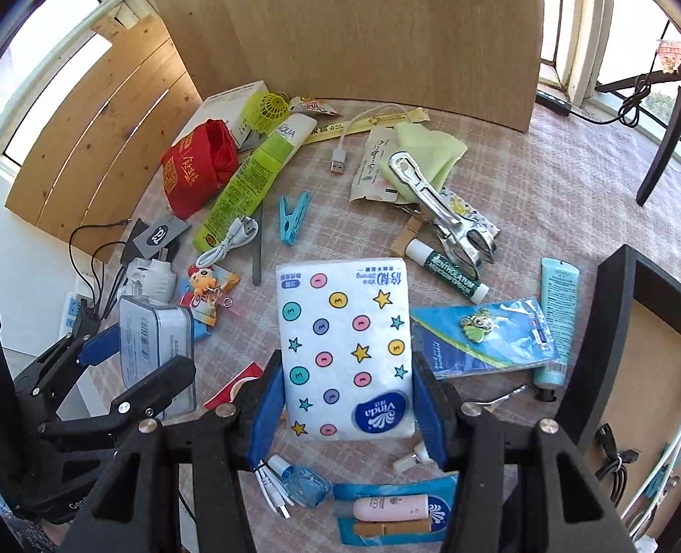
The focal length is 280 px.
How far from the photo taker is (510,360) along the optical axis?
0.475 feet

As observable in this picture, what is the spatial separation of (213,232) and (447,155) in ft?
0.772

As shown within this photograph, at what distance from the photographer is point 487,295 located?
0.189 m

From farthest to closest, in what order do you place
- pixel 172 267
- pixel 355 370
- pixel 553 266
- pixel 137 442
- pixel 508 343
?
pixel 172 267 > pixel 553 266 > pixel 508 343 > pixel 355 370 > pixel 137 442

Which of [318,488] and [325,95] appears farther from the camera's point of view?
[325,95]

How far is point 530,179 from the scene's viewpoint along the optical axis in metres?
0.204

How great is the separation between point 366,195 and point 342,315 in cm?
15.2

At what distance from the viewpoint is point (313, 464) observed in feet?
0.609

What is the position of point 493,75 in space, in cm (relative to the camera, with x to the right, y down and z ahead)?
(14.6, -19.8, 18.6)

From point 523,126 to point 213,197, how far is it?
14.65 inches

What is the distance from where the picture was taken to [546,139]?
0.686 ft

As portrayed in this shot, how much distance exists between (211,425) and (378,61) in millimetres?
338

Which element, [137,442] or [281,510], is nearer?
[137,442]

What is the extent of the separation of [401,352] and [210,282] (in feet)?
0.692

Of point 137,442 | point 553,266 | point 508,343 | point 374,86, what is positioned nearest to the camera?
point 137,442

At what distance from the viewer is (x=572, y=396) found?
5.16 inches

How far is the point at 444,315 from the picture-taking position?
18.2cm

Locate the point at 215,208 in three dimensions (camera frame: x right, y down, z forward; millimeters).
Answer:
(-130, -71, 262)

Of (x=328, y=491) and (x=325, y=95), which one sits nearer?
(x=328, y=491)

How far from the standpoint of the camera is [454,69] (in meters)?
0.204

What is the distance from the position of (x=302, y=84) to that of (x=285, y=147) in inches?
6.42

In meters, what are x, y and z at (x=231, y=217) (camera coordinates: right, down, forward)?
(-0.109, -0.060, 0.260)

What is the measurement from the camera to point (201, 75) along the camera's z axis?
0.353 metres
